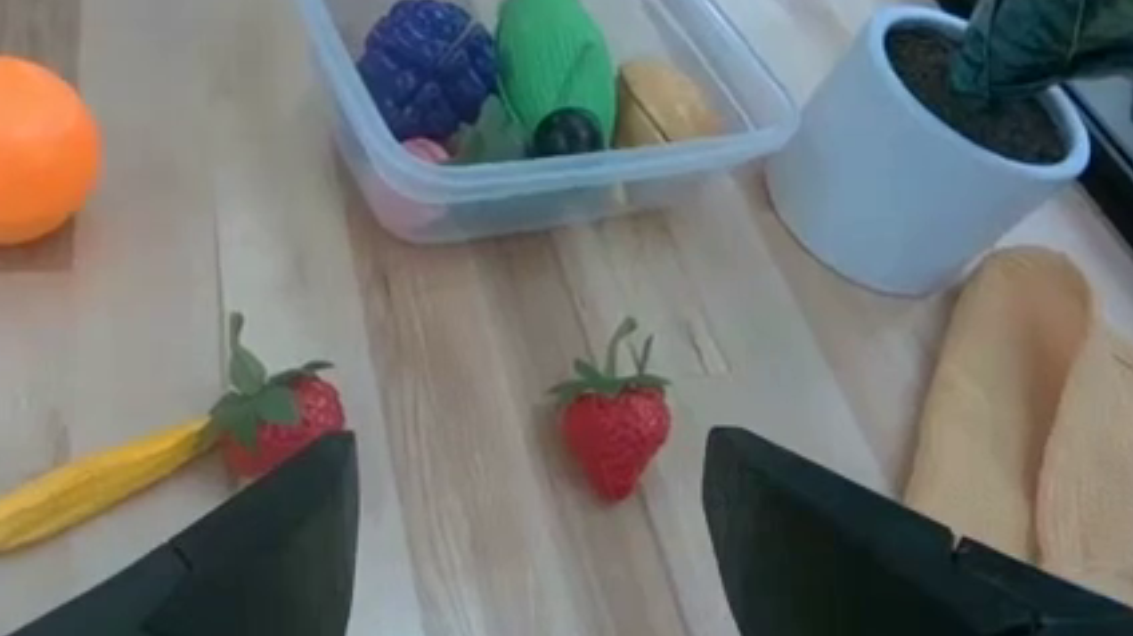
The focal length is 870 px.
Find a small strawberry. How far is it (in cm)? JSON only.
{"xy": [618, 418], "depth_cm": 25.5}
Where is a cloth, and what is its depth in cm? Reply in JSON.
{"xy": [1086, 466], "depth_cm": 30.8}
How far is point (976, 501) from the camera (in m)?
0.297
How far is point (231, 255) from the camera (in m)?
0.281
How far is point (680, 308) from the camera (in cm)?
32.4
